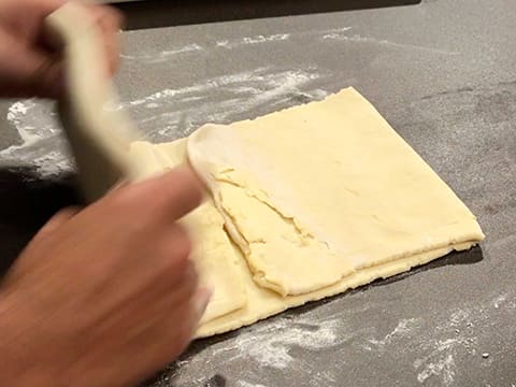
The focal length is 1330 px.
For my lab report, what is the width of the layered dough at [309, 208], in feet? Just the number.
0.6
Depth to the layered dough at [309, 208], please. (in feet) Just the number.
4.0
